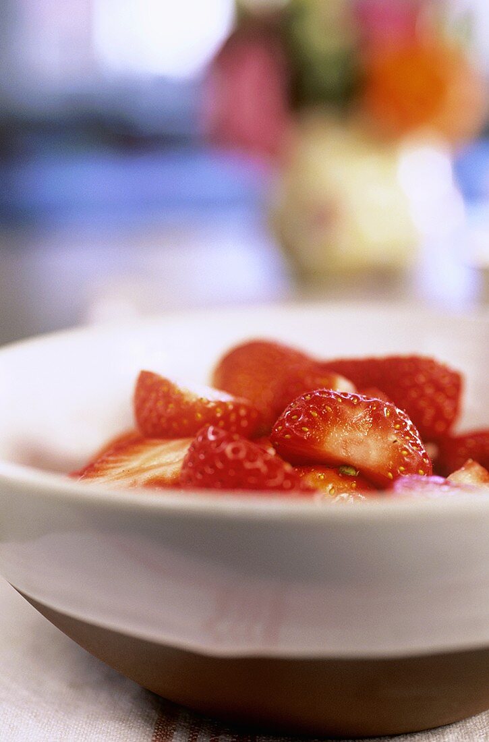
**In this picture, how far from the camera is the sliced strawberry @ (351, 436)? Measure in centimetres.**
The sliced strawberry @ (351, 436) sits about 29.4 centimetres away.

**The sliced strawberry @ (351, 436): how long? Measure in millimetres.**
33 millimetres.

